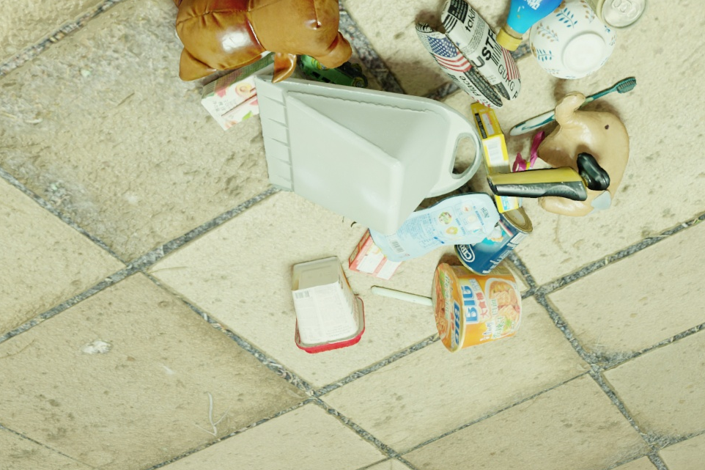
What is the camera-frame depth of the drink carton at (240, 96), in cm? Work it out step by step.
Edge pixels: (200, 102), (274, 65)
Real size across the line of sight ≈ 10.3 cm
Apparent size = √((274 − 200)² + (102 − 65)²) = 83 px
Focal length ≈ 670 px
Depth = focal length × real size ÷ apparent size = 670 × 10.3 ÷ 83 = 83.1 cm
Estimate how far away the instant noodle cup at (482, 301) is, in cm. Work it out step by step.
Edge pixels: (433, 305), (521, 305)
Real size across the line of sight ≈ 14.9 cm
Apparent size = 521 − 433 = 88 px
Depth = focal length × real size ÷ apparent size = 670 × 14.9 ÷ 88 = 113.4 cm
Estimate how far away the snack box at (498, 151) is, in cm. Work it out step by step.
Edge pixels: (481, 103), (510, 210)
Real size across the line of sight ≈ 15.6 cm
Apparent size = √((510 − 481)² + (210 − 103)²) = 111 px
Depth = focal length × real size ÷ apparent size = 670 × 15.6 ÷ 111 = 94.2 cm
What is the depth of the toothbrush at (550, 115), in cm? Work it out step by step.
Edge pixels: (509, 134), (636, 81)
Real size across the line of sight ≈ 19.7 cm
Apparent size = √((636 − 509)² + (134 − 81)²) = 138 px
Depth = focal length × real size ÷ apparent size = 670 × 19.7 ÷ 138 = 95.6 cm
